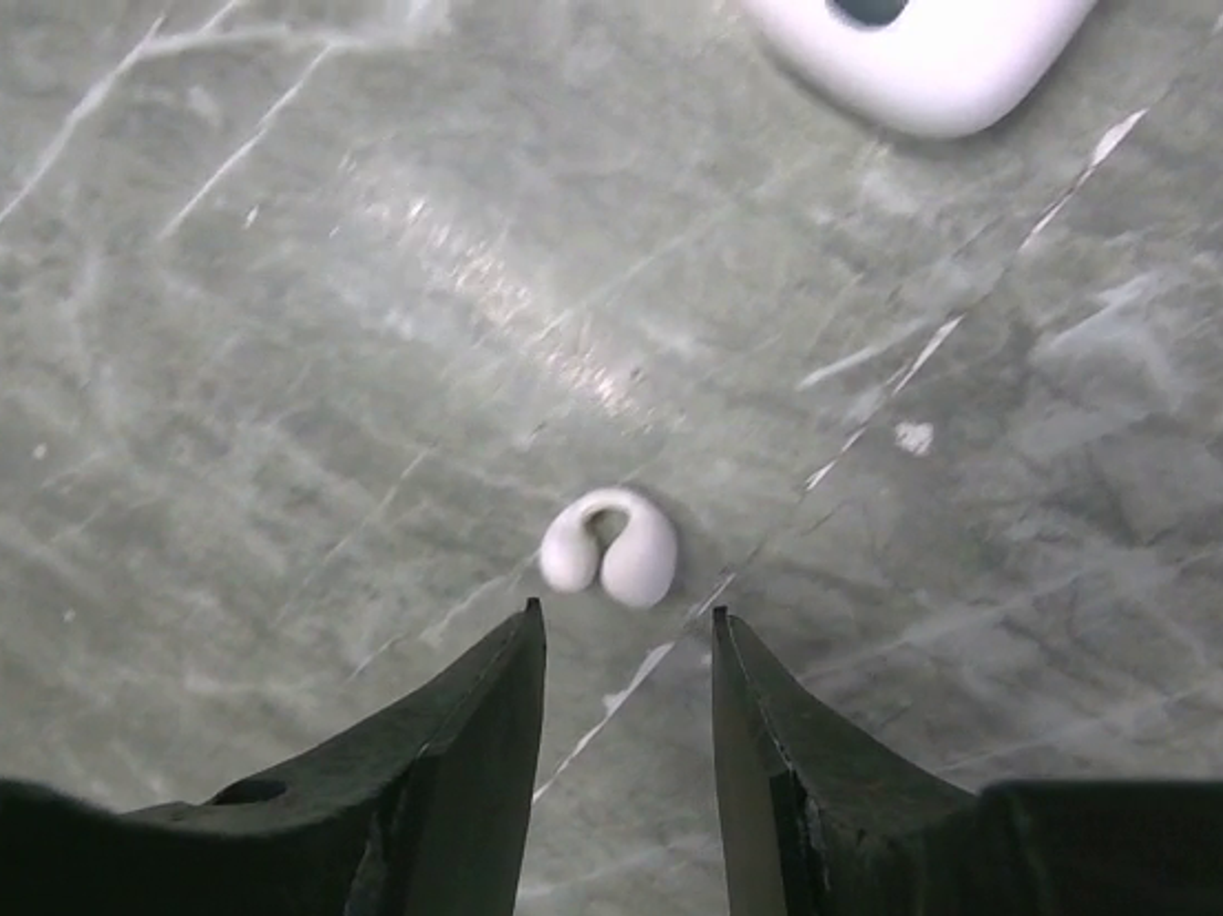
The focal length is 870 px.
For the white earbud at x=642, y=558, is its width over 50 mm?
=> No.
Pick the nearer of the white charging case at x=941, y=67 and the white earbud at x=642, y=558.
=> Should be the white charging case.
